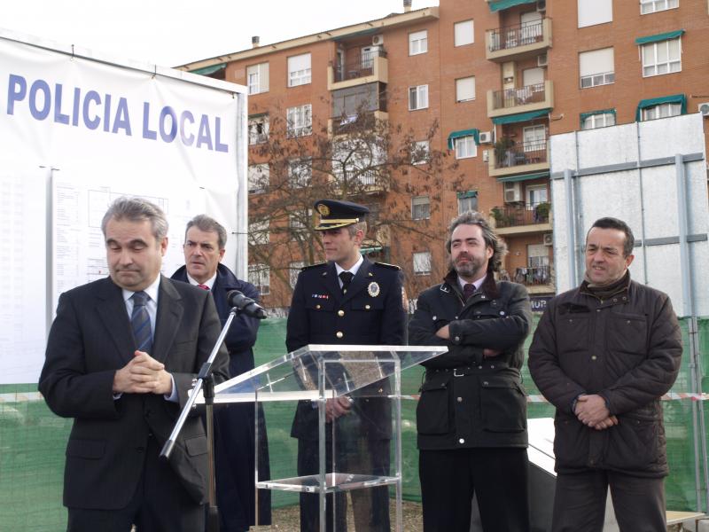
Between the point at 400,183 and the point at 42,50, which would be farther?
the point at 400,183

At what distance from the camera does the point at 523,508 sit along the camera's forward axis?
5.42 m

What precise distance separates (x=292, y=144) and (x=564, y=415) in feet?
71.4

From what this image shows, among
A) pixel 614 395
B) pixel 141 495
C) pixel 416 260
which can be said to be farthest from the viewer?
pixel 416 260

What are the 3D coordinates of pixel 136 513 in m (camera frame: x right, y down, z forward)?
(-0.87, 0.99, 3.80)

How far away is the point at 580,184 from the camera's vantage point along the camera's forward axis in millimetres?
12766

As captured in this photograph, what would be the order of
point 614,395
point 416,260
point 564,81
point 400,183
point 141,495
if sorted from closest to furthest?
point 141,495 < point 614,395 < point 400,183 < point 416,260 < point 564,81

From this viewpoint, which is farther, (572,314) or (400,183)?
(400,183)

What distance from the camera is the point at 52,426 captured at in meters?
6.92

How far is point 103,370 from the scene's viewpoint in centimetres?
383

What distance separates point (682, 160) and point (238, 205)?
673cm

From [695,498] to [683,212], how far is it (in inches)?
161

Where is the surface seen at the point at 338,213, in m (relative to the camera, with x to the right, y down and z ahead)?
(-0.09, -0.32, 5.75)

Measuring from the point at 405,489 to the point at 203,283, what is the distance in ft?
13.1

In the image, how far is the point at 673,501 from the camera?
28.4 ft

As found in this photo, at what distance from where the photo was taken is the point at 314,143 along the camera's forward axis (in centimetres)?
2545

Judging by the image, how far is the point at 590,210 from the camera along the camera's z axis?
1263 centimetres

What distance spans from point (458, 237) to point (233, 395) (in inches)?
84.0

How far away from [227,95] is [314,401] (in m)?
3.60

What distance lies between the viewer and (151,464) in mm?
3801

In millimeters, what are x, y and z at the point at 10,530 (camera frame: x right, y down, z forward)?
(-2444, 1877, 6742)

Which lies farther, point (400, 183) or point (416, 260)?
point (416, 260)

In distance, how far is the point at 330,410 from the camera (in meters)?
3.99
